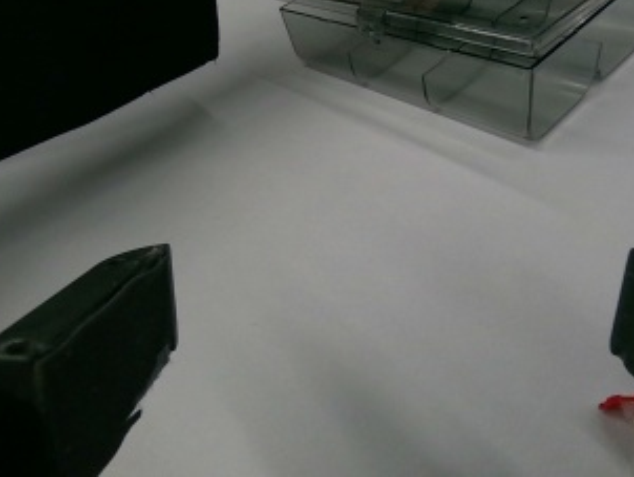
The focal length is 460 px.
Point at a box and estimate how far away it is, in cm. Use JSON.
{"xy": [485, 47], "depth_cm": 19.9}
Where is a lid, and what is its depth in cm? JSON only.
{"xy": [527, 9], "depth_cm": 24.5}
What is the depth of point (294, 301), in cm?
19.1
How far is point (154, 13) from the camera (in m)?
0.268
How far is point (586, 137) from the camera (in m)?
0.212
